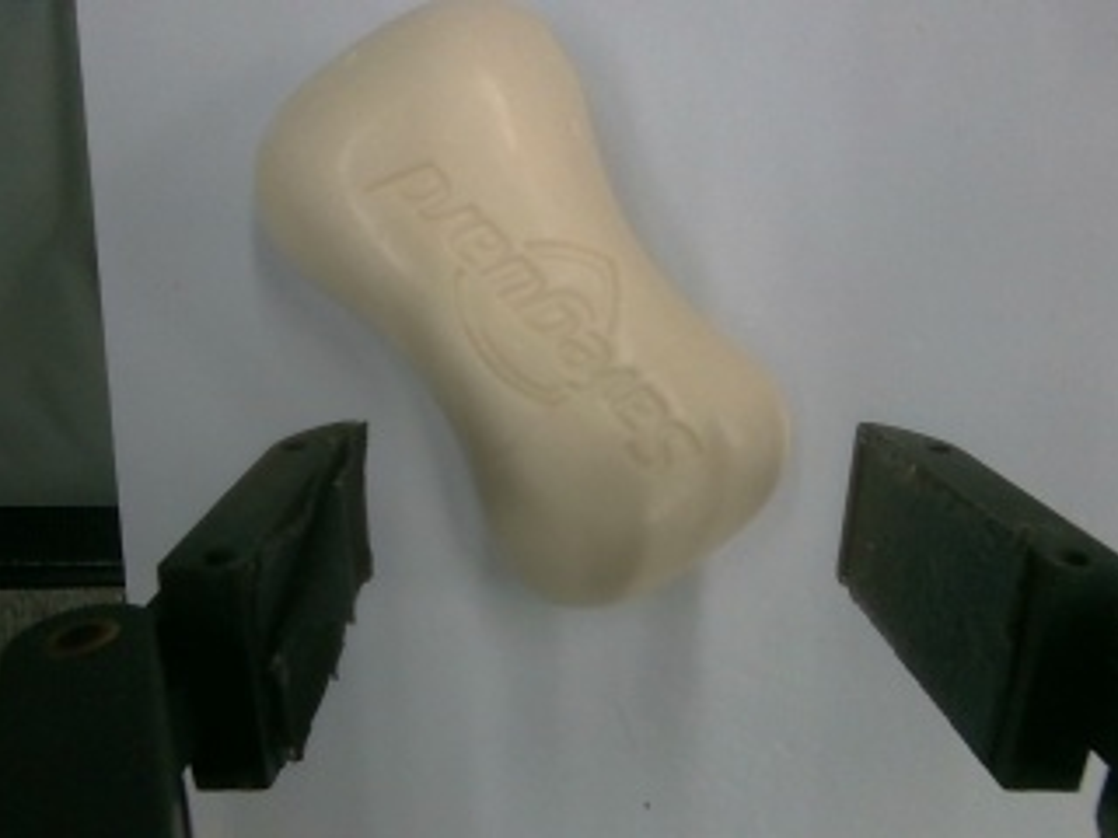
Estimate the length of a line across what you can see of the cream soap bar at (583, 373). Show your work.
Physical size ≈ 9.1 cm
Endpoints: (348, 49), (712, 549)
Size in the image = sqrt((712 - 348)^2 + (549 - 49)^2) = 618 px
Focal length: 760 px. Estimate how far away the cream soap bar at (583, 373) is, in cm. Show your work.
Distance = focal length * physical size / size in the image = 760 * 9.1 / 618 = 11.2 cm
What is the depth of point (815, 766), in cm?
15.7
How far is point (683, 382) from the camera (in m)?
0.11
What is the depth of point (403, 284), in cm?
10.6
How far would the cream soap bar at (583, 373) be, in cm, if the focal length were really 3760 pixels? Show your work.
Distance = focal length * physical size / size in the image = 3760 * 9.1 / 618 = 55.4 cm
